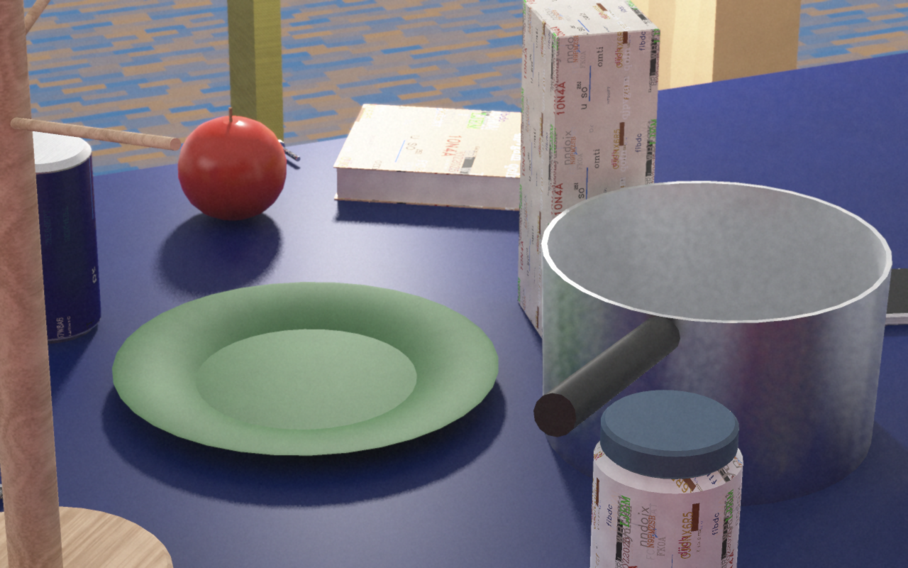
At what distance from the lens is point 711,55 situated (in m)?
2.66

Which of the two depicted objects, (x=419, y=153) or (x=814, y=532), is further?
(x=419, y=153)

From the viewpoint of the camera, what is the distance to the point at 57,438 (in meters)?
1.45

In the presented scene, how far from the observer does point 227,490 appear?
1.40 metres

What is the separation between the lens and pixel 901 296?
161.6 cm

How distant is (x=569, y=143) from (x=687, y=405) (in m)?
0.35

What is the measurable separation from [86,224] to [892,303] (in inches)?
20.44

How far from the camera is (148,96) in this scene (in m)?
4.66

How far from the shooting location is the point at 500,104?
15.199 feet

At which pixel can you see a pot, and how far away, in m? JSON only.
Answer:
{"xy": [726, 275], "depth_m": 1.532}

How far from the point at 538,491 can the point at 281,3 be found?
12.633ft

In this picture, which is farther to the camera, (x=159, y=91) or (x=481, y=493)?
(x=159, y=91)

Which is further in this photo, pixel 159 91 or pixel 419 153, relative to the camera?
pixel 159 91

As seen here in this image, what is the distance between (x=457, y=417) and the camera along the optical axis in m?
1.45

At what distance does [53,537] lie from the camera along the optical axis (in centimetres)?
127.1

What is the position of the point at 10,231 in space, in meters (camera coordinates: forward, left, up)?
(1.193, 0.213, 0.025)

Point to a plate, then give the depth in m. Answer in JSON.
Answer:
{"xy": [305, 368], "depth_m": 1.525}

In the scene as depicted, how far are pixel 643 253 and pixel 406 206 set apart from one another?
0.29m

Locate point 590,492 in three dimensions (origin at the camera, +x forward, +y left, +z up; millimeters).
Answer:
(1396, -77, -117)
